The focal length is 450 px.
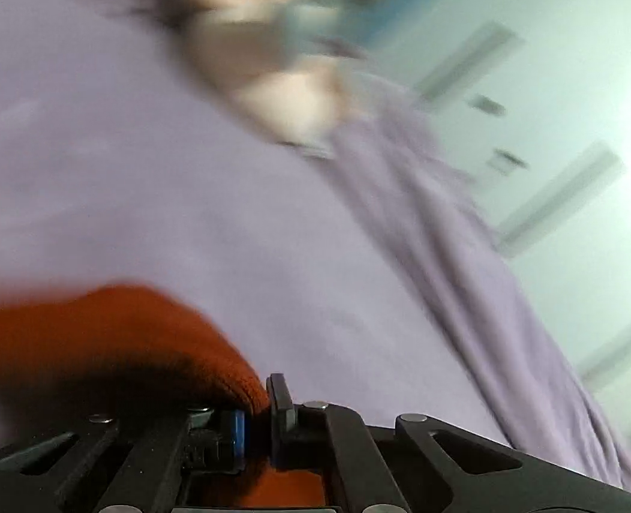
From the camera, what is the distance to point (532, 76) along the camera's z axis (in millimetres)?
1946

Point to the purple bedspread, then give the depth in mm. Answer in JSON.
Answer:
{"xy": [11, 122], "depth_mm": 225}

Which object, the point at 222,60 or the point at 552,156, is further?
the point at 552,156

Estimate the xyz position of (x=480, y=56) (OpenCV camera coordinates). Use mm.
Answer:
(874, -1025, 2049)

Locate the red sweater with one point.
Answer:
(107,338)

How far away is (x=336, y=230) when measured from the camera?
0.594m

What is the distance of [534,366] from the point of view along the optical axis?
32.98 inches

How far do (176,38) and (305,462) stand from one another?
63.2 centimetres

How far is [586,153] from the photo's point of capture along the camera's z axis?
187.9 centimetres

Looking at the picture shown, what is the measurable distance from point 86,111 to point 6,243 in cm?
16.2

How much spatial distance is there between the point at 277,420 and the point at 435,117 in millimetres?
2297

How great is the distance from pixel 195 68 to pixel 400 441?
0.588 meters

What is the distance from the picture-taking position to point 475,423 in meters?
0.590

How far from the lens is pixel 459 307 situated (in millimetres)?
737

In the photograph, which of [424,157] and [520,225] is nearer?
[424,157]

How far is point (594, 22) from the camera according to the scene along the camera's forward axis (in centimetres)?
176.3

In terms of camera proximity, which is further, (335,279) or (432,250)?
(432,250)

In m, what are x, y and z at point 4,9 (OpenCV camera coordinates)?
(-0.268, -0.231, 0.286)

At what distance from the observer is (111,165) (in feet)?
0.939
